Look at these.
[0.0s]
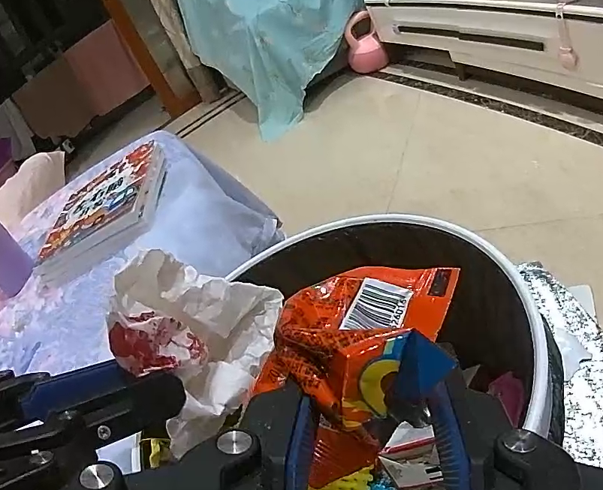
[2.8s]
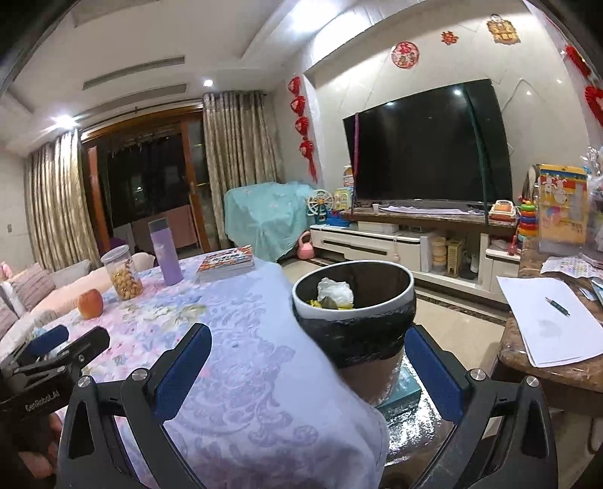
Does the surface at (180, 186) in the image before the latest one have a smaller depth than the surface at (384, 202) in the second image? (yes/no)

Yes.

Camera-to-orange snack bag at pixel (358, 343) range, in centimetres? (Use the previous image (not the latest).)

Approx. 10.8 cm.

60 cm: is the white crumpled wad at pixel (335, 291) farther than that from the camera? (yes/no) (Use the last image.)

No.

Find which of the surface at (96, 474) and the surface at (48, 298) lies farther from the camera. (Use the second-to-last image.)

The surface at (48, 298).

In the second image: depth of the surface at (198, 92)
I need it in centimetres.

Approx. 205.5 cm.

